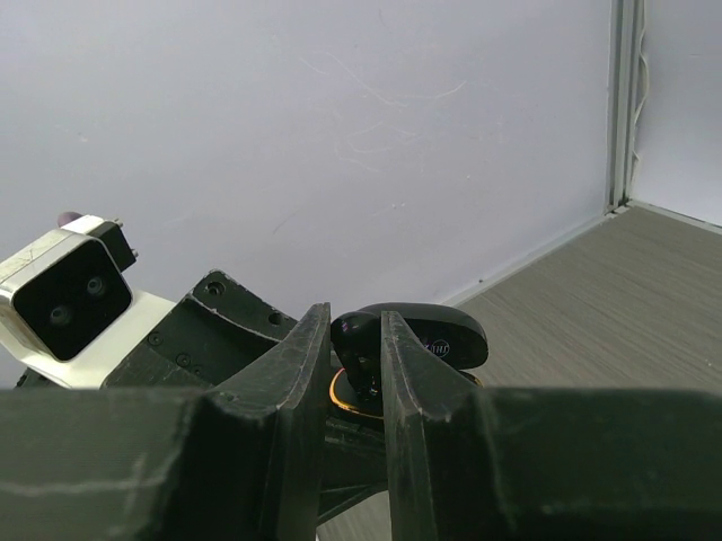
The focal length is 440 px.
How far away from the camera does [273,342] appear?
0.20 m

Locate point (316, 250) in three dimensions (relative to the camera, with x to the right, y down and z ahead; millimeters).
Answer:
(-66, -27, 636)

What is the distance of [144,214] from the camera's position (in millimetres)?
522

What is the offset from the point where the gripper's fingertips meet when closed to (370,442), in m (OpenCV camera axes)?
(0.006, 0.043, 0.006)

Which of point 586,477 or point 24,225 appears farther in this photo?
point 24,225

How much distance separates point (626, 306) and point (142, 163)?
64.0 centimetres

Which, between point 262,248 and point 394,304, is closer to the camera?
point 394,304

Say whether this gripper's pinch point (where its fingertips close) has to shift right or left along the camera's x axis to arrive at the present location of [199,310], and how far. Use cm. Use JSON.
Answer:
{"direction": "left", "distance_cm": 7.1}

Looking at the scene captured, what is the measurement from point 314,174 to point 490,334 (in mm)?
330

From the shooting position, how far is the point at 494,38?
0.61 metres

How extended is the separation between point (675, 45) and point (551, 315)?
17.48 inches

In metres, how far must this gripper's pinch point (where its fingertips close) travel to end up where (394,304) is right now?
0.02

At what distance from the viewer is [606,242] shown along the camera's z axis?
711mm

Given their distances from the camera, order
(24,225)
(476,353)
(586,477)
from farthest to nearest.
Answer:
(24,225) > (476,353) > (586,477)

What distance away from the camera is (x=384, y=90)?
576 millimetres

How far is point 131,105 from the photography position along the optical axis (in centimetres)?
46.9

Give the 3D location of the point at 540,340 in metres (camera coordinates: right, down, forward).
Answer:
(0.239, 0.095, 0.591)

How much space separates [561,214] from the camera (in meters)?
0.81

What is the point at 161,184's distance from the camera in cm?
51.5

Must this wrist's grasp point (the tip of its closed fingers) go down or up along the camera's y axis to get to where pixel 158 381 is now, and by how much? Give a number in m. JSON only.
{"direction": "down", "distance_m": 0.027}

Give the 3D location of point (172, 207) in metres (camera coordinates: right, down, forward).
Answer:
(-0.230, -0.075, 0.531)

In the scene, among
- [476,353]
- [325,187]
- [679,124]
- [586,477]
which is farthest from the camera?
[679,124]

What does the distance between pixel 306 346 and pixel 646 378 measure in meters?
0.53

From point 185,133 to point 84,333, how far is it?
378 millimetres

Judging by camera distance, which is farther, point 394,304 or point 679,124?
point 679,124

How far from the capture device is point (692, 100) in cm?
66.3

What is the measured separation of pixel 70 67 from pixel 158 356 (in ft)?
1.32
